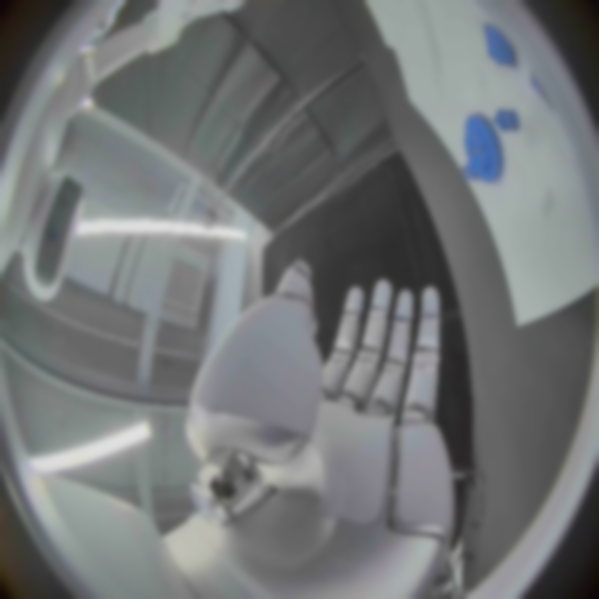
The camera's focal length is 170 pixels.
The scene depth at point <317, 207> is 1.13 m.
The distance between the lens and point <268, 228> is 1.52 m.
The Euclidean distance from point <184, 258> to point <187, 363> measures 1.07 m.
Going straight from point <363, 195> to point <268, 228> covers 0.92 m.
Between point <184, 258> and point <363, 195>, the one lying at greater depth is point <184, 258>.
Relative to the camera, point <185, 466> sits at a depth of 1.36 m.
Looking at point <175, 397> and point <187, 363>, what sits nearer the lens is point <175, 397>.
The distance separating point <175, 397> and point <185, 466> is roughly 0.71 m.
